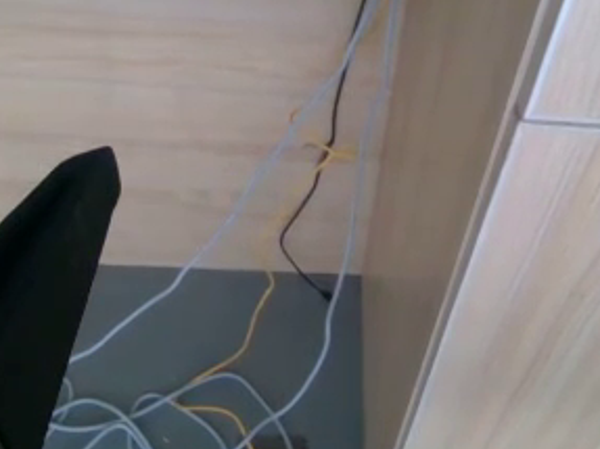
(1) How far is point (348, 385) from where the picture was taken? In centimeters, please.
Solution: 124.3
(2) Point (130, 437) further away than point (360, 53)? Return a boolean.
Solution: True
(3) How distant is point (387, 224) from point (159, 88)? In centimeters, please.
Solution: 40.8
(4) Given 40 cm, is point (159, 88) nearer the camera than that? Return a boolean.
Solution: False
